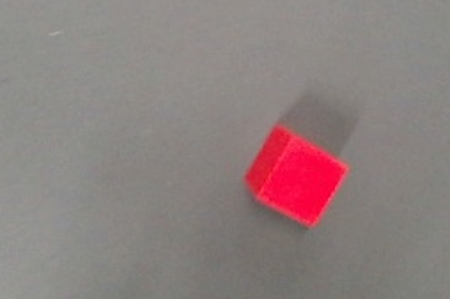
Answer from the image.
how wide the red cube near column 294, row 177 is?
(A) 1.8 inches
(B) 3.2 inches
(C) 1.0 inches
(A) 1.8 inches
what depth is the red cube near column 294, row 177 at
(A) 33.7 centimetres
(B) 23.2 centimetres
(A) 33.7 centimetres
